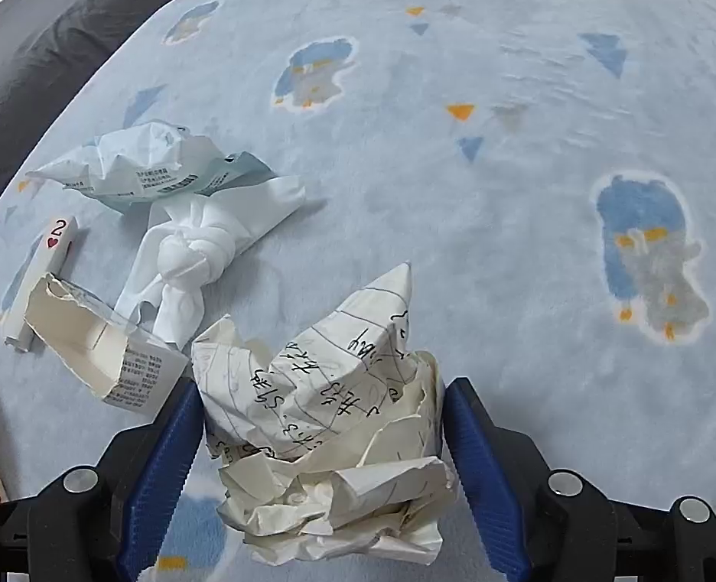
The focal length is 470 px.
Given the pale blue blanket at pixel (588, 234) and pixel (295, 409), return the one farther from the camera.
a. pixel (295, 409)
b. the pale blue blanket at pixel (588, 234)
b
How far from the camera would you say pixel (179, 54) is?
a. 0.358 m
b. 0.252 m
a
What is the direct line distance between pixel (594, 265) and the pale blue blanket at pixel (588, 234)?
0.016 m
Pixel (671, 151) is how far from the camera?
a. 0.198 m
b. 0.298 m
a
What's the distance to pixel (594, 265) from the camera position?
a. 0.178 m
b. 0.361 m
a
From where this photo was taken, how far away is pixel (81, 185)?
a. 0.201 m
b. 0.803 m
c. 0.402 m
a
